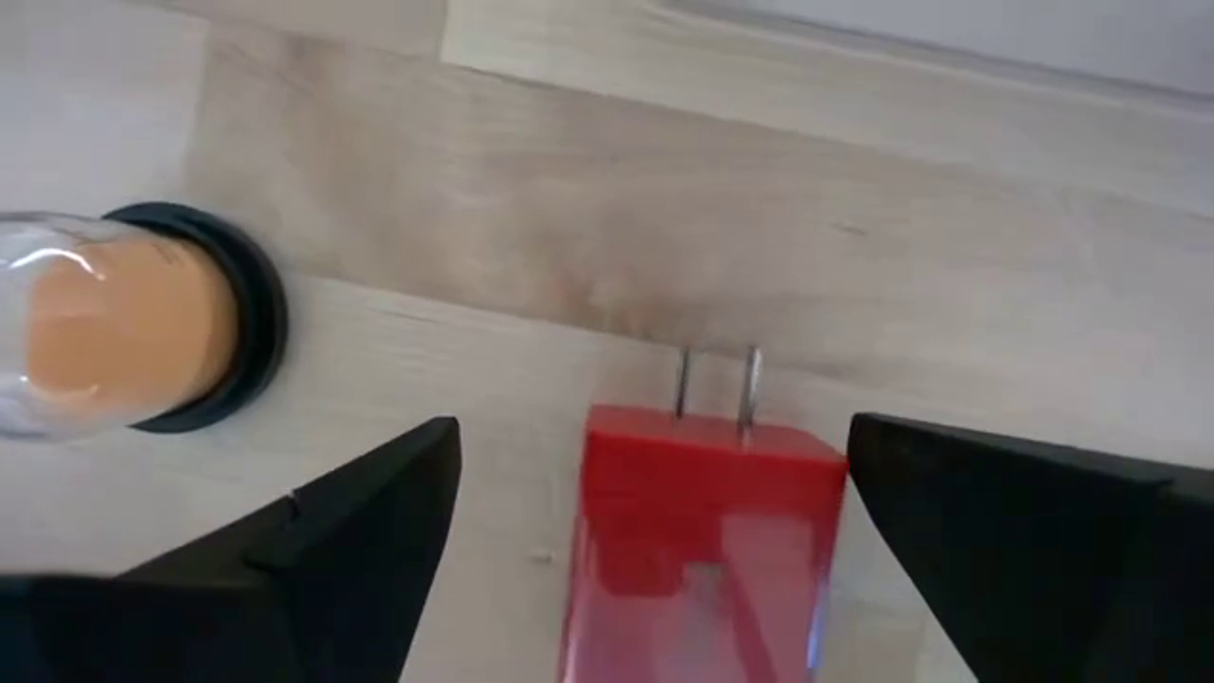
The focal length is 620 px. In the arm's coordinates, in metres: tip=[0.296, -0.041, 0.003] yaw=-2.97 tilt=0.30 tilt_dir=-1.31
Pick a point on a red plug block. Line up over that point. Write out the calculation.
Red plug block: at (710, 503)
Spot straight below the gripper: (664, 443)
Offset right in the picture ≈ 0.007 m
Offset up in the picture ≈ -0.007 m
Picture right, in the arm's axes = (cos(yaw), sin(yaw)) = (cos(-2.97), sin(-2.97)) = (-0.985, -0.171)
Picture up, in the arm's axes = (-sin(yaw), cos(yaw)) = (0.171, -0.985)
Move = offset right · picture right + offset up · picture up = 0.007 · (-0.985, -0.171) + (-0.007) · (0.171, -0.985) = (-0.008, 0.006) m
Goal = tip + move = (0.296, -0.041) + (-0.008, 0.006) = (0.288, -0.035) m
Distance to move = √((-0.008)² + 0.006²) = 0.010 m
Lined up already (within 0.02 m)? 0.010 < 0.02, so yes
